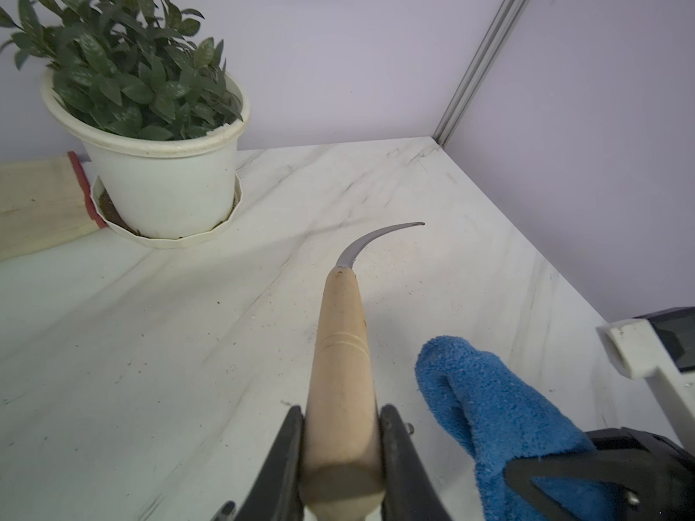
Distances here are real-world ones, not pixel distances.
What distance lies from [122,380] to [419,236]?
0.418 meters

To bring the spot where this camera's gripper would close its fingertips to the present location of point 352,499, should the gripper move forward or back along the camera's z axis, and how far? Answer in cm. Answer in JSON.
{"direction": "back", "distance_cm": 2.7}

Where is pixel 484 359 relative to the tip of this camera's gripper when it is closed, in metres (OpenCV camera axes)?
(0.099, 0.018, 0.117)

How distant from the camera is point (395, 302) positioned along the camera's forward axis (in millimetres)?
398

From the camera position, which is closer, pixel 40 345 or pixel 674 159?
pixel 40 345

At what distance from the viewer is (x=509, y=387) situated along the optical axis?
0.198 metres

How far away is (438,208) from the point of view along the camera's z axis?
0.551m

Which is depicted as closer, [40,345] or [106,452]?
[106,452]

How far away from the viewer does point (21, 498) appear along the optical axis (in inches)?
8.12

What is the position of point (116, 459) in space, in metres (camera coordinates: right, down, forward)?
(-0.182, 0.147, 0.232)

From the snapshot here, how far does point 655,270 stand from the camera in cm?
48.9

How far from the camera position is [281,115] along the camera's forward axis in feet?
1.644

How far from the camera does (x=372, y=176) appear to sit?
54.6 cm

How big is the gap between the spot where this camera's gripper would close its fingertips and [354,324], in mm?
35

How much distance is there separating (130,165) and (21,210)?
0.550 feet

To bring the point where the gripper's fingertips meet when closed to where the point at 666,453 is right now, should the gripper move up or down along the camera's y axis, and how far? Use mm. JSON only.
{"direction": "down", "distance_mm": 56}

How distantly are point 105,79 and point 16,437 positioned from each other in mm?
264

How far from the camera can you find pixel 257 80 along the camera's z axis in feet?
1.443

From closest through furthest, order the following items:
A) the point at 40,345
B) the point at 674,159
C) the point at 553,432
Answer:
the point at 553,432
the point at 40,345
the point at 674,159

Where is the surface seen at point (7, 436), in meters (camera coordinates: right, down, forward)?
(-0.257, 0.125, 0.221)

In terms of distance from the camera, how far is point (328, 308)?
0.137 m

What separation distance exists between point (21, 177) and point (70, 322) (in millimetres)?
191

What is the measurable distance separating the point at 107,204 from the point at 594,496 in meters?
0.500

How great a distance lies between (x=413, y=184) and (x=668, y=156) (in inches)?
15.12

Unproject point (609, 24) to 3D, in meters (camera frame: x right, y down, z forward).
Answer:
(0.422, -0.356, 0.468)

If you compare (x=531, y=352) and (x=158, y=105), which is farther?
(x=531, y=352)

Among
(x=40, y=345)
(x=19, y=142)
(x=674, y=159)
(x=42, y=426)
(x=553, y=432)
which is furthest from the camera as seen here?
(x=674, y=159)
